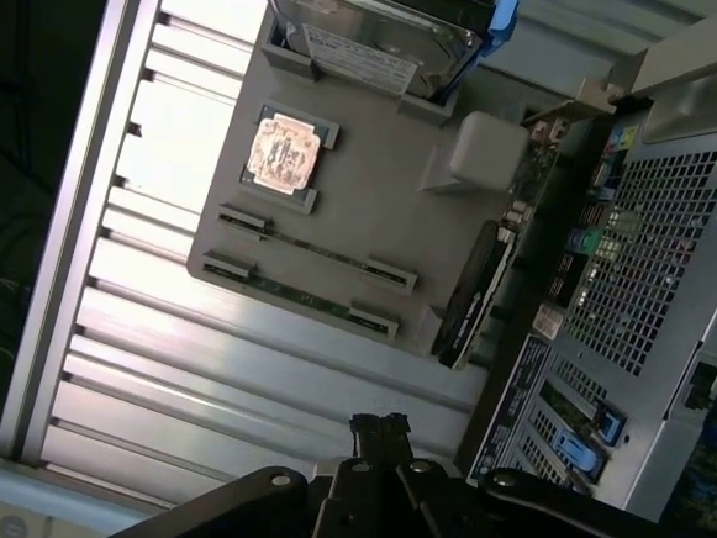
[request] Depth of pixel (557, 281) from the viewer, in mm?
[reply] 336mm
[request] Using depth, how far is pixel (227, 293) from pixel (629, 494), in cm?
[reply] 27.7cm
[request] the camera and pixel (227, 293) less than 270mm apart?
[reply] nope
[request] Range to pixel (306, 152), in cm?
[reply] 32.8cm
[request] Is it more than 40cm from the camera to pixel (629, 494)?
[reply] nope
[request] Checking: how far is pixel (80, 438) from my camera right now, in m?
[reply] 0.384m
